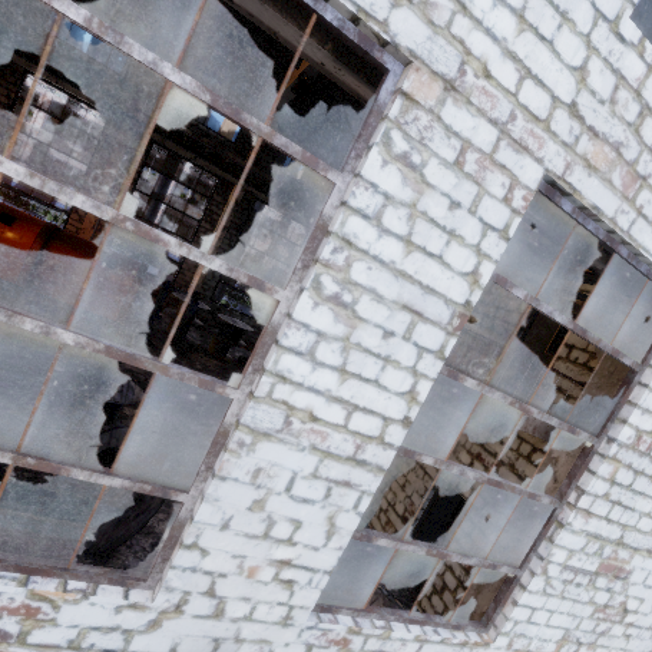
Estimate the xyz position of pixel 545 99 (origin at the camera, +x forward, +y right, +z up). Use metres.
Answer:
(4.07, 1.95, 1.98)

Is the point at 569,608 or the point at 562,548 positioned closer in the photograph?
the point at 562,548

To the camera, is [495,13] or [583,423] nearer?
[495,13]

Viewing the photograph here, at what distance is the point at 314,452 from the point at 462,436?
565 centimetres

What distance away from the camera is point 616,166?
4460 mm

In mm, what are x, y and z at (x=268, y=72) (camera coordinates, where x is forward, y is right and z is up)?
(17733, -1999, 9168)

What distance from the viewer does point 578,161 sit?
4320 millimetres

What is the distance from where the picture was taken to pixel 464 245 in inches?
165

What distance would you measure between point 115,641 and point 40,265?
14.3 meters

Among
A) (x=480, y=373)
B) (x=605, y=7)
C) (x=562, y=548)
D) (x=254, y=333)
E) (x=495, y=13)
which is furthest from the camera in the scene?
(x=254, y=333)

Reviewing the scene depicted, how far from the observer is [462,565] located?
7.67 metres

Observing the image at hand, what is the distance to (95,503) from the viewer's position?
6064mm

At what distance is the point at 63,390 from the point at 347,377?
8594mm

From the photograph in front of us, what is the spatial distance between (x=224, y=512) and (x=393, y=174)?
3.31 meters

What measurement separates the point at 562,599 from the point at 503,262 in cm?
660

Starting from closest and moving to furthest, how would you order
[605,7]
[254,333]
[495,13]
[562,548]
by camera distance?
[495,13]
[605,7]
[562,548]
[254,333]

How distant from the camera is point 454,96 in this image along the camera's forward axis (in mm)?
3844

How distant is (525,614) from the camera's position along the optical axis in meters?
5.77

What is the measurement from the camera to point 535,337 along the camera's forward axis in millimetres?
8844

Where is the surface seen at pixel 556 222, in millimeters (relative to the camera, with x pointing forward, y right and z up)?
(5367, 2759, 1208)

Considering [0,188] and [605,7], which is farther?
[0,188]

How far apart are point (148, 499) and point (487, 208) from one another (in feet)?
19.5

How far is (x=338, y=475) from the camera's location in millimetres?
4390
